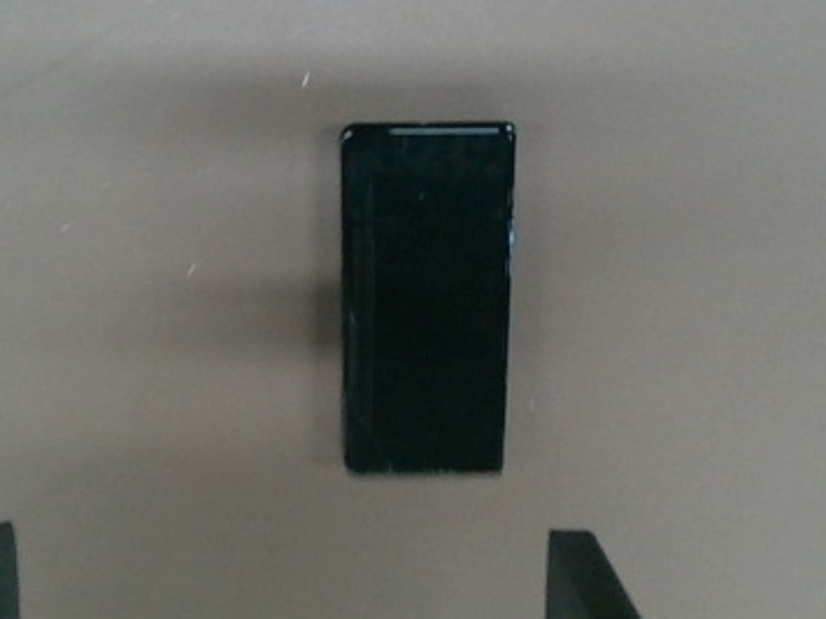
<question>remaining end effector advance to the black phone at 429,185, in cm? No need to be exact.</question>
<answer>The black phone at 429,185 is 21 cm ahead.</answer>
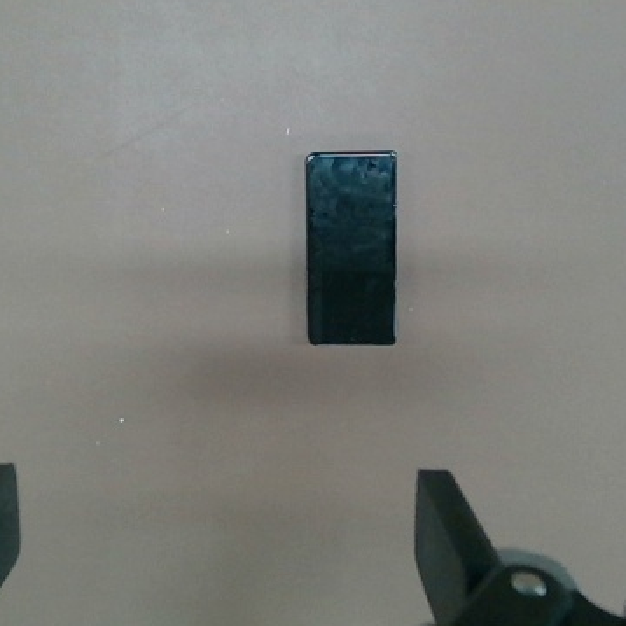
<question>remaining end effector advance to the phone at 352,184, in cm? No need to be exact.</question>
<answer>The phone at 352,184 is 38 cm ahead.</answer>
